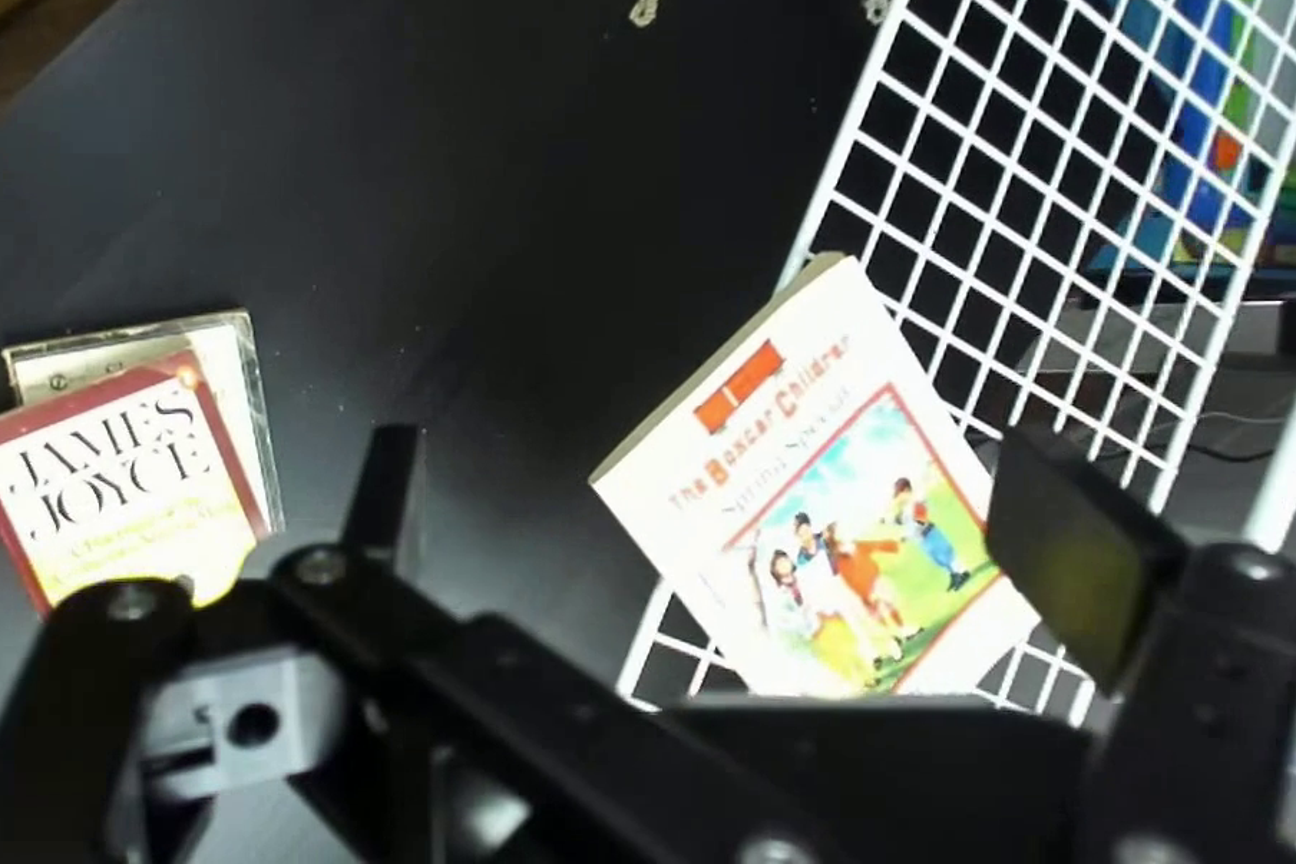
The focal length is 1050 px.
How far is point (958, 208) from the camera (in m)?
0.699
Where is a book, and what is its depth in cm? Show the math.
Position in the image: (792, 486)
Edge pixels: (700, 622), (955, 427)
Span in the image = sqrt((955 - 700)**2 + (622 - 427)**2) = 321 px
Actual span ~ 13.4 cm
Distance from the camera = focal length * actual span / span in the image = 1050 * 13.4 / 321 = 43.8 cm
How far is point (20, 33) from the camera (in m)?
0.866
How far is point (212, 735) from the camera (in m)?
0.112
